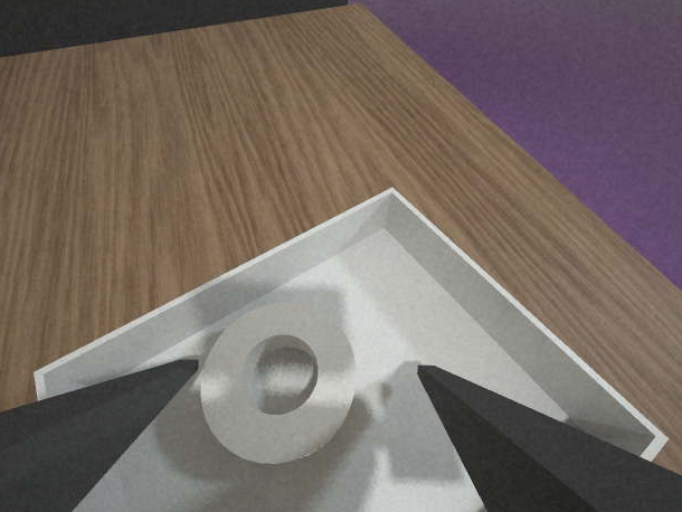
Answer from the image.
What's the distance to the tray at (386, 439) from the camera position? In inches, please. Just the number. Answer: 4.8
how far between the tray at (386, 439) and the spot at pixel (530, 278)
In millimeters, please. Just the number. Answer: 121
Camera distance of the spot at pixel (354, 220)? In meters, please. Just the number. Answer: 0.160
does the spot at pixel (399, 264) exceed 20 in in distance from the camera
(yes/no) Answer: No.
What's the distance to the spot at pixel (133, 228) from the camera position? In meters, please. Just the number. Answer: 0.188
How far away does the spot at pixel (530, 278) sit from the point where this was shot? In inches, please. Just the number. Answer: 6.7
